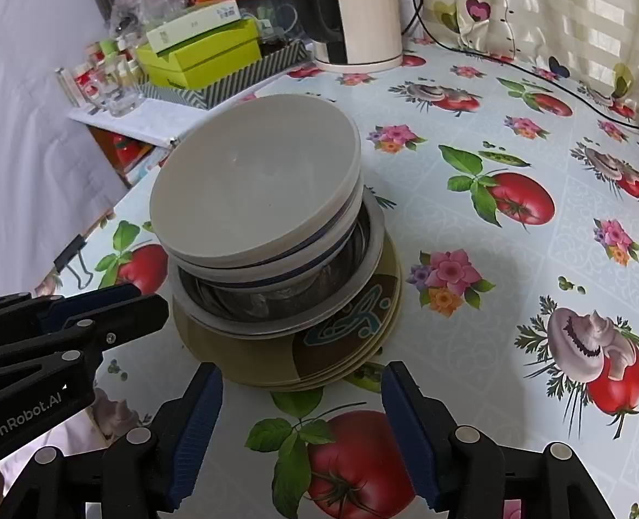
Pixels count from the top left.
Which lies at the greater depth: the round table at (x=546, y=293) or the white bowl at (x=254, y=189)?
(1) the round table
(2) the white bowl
1
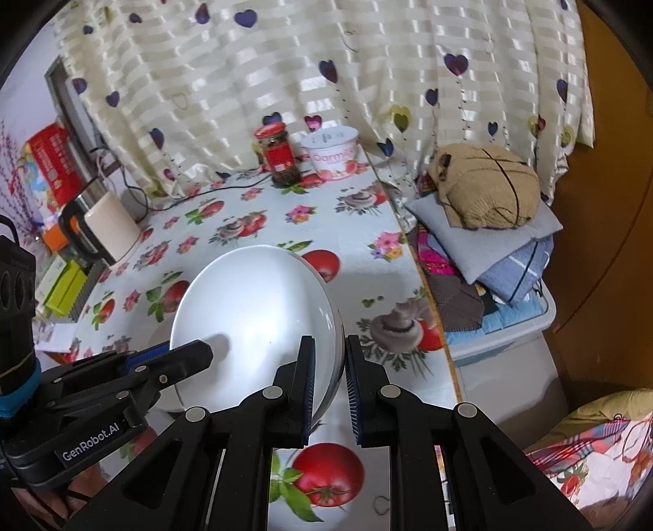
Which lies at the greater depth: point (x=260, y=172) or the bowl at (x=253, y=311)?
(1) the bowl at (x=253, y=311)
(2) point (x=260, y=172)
2
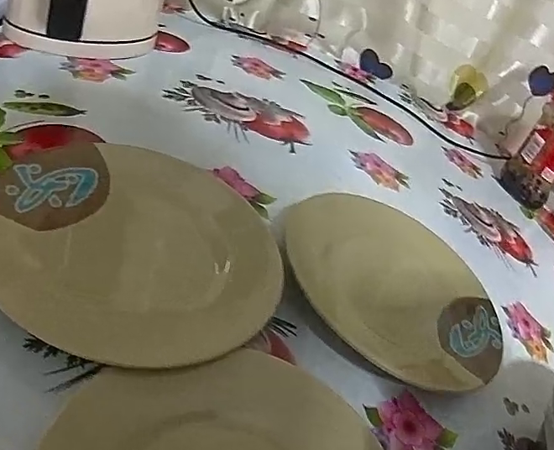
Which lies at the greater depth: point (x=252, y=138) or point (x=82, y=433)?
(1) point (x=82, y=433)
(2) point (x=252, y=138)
2
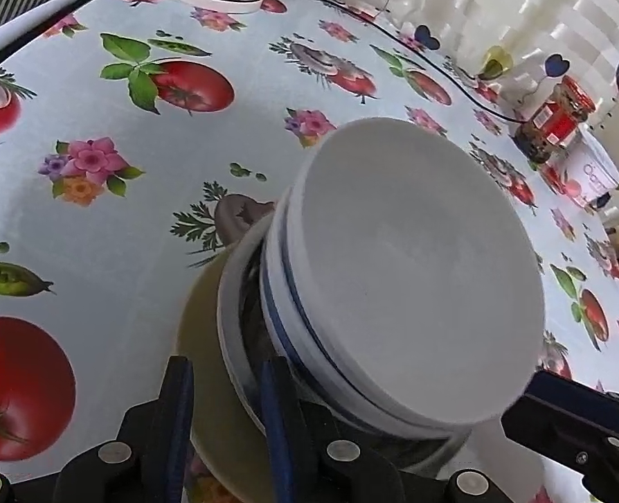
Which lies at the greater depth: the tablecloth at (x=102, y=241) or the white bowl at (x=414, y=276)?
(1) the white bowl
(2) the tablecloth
2
